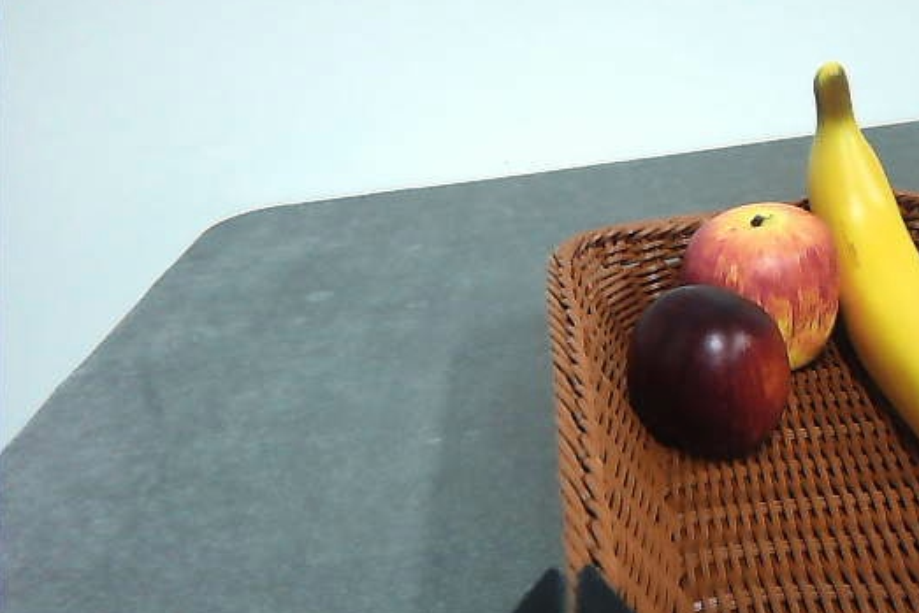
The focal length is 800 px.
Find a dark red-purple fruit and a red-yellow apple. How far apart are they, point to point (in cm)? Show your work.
Dark red-purple fruit: at (709, 359), depth ≈ 29.4 cm
Red-yellow apple: at (763, 250), depth ≈ 33.1 cm
Difference across the image ≈ 5.5 cm
Depth difference = 33.1 - 29.4 = 3.7 cm
Total distance = sqrt(difference across the image^2 + depth difference^2) = sqrt(5.5^2 + 3.7^2) = 6.6 cm
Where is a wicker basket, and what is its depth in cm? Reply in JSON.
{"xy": [881, 605], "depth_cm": 25.2}
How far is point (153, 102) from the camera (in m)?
0.648
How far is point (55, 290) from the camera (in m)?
0.715
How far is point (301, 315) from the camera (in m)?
0.502
